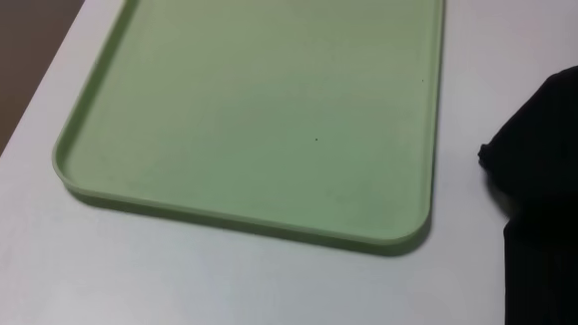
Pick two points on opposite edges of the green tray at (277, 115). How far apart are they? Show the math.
Actual size ≈ 27.0 cm
Opposite edges: (77, 101), (434, 124)
Size in the image = sqrt((434 - 77)^2 + (124 - 101)^2) = 358 px
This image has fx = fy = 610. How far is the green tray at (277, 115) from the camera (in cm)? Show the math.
Distance = focal length * actual size / size in the image = 610 * 27.0 / 358 = 46.0 cm
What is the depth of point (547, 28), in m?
0.538
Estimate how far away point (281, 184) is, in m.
0.433
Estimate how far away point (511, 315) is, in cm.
37.9
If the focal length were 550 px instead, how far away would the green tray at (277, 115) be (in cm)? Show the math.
Distance = focal length * actual size / size in the image = 550 * 27.0 / 358 = 41.5 cm
